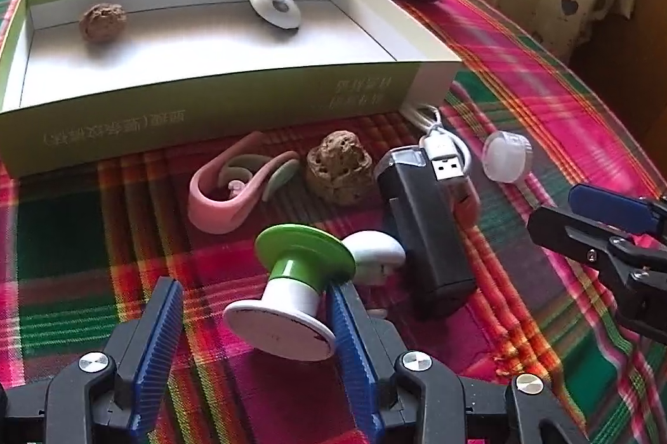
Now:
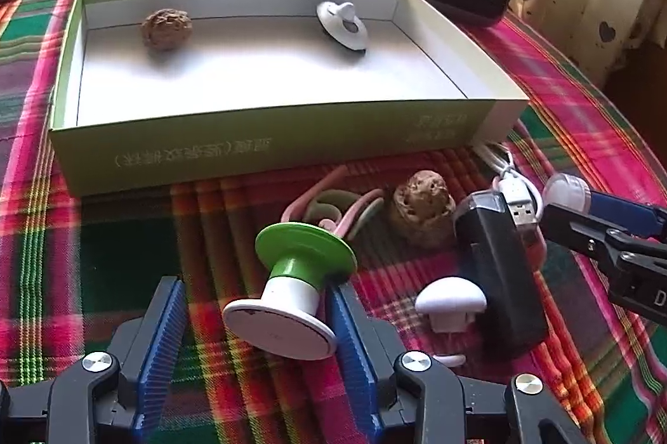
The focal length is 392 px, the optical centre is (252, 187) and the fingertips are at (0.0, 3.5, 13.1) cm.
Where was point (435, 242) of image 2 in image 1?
[351, 199]
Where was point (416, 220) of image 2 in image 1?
[328, 177]
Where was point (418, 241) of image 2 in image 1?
[333, 199]
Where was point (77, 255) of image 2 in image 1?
[14, 229]
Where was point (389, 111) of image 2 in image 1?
[309, 77]
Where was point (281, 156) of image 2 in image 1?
[200, 128]
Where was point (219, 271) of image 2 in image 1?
[139, 236]
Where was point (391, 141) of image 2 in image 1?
[315, 107]
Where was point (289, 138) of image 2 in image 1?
[208, 110]
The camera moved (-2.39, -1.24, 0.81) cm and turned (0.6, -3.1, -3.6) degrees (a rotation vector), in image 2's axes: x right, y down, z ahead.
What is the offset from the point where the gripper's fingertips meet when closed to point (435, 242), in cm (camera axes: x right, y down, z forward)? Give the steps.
In image 1: (351, 199)
Lens distortion: too large to triangulate
Estimated depth ≈ 13.9 cm
Right of the camera ≈ 7.1 cm
Down from the camera ≈ 2.1 cm
From the fingertips = (right, down, depth) - fingertips = (7.1, 2.1, 13.9) - (0.0, 3.5, 13.1) = (7.1, -1.4, 0.8) cm
Would closing now pinch that exact spot? no
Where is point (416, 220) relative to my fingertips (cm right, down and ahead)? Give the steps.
In image 1: (328, 177)
Lens distortion: too large to triangulate
Estimated depth ≈ 13.5 cm
Right of the camera ≈ 6.1 cm
Down from the camera ≈ 1.2 cm
From the fingertips = (right, down, depth) - fingertips = (6.1, 1.2, 13.5) - (0.0, 3.5, 13.1) = (6.1, -2.3, 0.4) cm
Would closing now pinch that exact spot? no
